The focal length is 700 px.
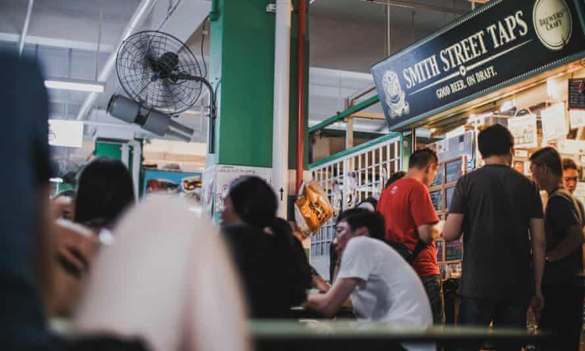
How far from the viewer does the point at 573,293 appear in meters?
4.20

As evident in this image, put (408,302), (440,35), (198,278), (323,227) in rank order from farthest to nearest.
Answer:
(323,227), (440,35), (408,302), (198,278)

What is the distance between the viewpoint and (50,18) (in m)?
10.2

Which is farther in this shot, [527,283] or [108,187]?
[527,283]

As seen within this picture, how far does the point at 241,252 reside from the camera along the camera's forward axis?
2430 millimetres

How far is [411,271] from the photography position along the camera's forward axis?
320cm

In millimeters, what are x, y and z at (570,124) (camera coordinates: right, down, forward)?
(2232, -409, 5621)

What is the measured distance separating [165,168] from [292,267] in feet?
38.9

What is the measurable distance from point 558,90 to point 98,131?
12.7 meters

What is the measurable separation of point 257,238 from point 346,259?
2.49ft

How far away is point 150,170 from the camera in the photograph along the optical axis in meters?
13.3

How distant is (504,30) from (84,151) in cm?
1656

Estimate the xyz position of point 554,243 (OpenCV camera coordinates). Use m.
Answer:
(1.60, 0.42, 4.27)

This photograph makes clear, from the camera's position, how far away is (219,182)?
5949 millimetres

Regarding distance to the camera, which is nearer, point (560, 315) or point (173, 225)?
point (173, 225)

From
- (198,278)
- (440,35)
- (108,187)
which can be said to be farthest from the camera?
(440,35)

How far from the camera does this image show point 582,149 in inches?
225

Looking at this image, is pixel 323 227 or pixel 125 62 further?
pixel 323 227

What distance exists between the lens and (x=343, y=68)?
1130cm

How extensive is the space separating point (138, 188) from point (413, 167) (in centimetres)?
993

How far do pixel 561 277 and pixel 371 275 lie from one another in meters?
1.66

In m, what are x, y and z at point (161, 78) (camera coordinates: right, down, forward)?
(-1.13, -0.84, 6.03)

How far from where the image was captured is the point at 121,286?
2.63 ft
